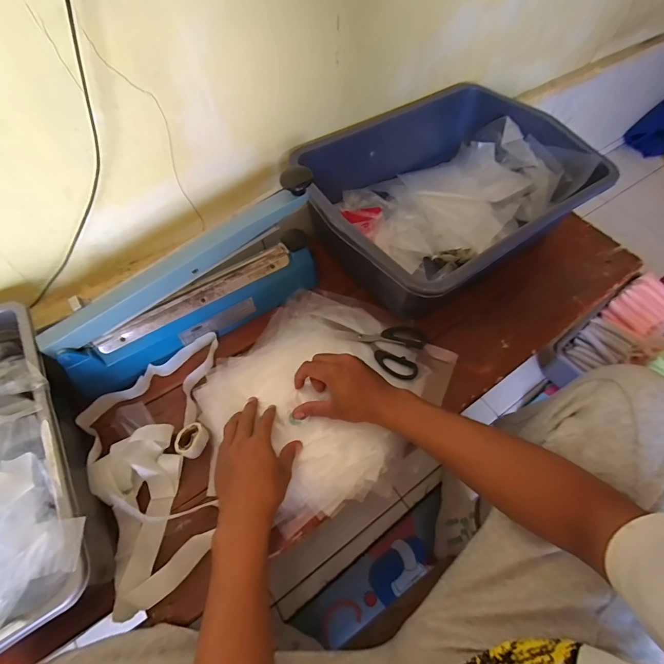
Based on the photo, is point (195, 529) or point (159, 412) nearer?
point (195, 529)

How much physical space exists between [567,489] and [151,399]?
53.7 cm

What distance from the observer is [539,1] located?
78.5cm

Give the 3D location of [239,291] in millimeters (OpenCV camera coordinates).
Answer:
(-145, -63, 584)

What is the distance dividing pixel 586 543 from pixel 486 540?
14.4 centimetres

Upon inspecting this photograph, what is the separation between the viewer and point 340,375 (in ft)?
1.648

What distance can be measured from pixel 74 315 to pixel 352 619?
2.203 ft

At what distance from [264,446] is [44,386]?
265 millimetres

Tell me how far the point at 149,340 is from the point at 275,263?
220 millimetres

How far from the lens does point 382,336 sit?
61.3cm

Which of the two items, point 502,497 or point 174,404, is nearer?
point 502,497

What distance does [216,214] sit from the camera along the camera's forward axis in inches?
25.74

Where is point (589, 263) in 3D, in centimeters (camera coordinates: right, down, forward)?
(50.4, -13.4, 72.8)

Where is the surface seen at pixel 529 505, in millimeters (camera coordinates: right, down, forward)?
(205, 180, 385)

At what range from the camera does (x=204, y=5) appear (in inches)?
17.79

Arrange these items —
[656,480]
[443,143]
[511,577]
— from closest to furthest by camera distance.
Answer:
[656,480]
[511,577]
[443,143]

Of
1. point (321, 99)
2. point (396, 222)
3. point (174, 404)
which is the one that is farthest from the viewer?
point (396, 222)

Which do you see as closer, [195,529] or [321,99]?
[195,529]

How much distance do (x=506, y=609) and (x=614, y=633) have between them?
0.103 metres

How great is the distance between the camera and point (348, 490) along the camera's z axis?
48.8cm

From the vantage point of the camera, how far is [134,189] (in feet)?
1.787

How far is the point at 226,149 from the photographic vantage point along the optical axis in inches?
22.93

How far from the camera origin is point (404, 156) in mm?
784
